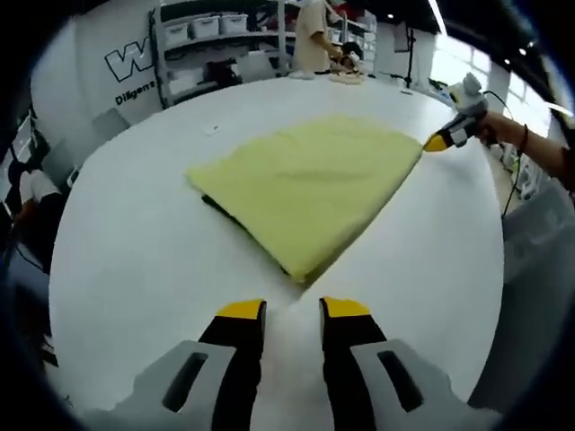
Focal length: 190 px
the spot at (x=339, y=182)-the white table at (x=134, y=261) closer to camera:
the white table at (x=134, y=261)
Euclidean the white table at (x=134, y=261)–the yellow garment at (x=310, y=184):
22.3 cm
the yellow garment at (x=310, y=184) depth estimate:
22.2 cm
